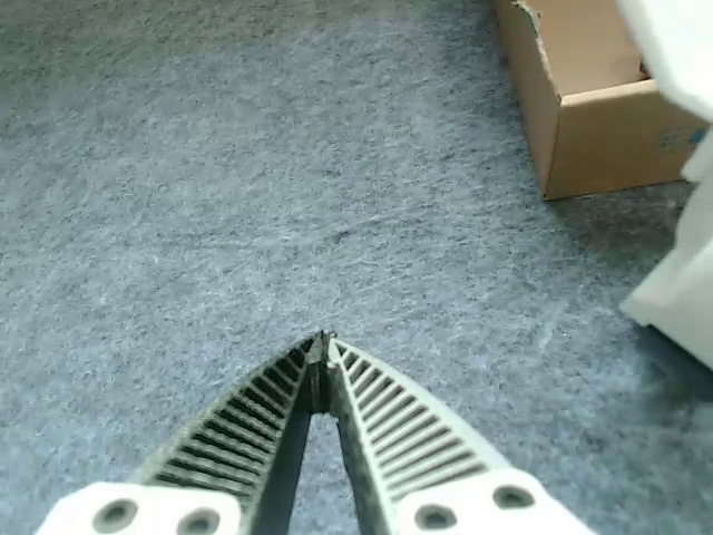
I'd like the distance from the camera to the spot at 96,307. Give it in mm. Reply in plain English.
The distance between the lens and the spot at 96,307 is 228 mm.
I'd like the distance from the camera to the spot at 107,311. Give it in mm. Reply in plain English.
The distance between the lens and the spot at 107,311 is 225 mm.
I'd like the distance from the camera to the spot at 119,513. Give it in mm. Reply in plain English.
The distance between the lens and the spot at 119,513 is 72 mm.
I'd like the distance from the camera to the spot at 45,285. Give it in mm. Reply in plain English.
The distance between the lens and the spot at 45,285 is 243 mm.
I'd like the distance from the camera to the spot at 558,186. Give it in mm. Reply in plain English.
The distance between the lens and the spot at 558,186 is 187 mm.
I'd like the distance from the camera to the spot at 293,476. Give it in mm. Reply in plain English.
The distance between the lens and the spot at 293,476 is 100 mm.
